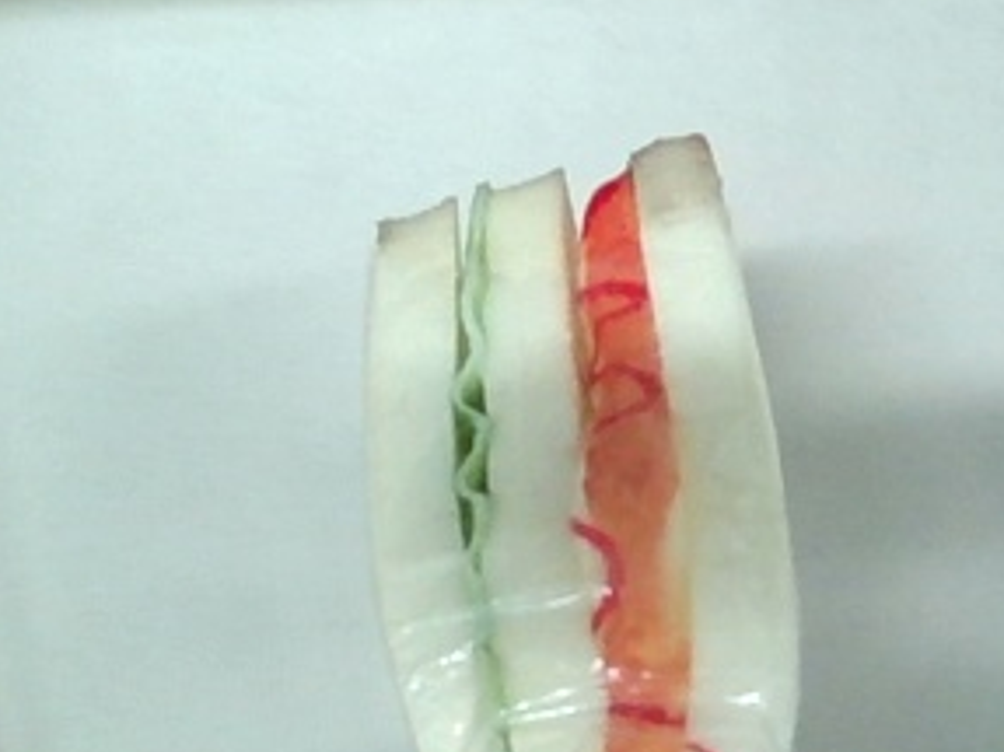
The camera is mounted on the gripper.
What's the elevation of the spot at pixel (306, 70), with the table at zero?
About 0.000 m
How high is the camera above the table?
About 0.274 m
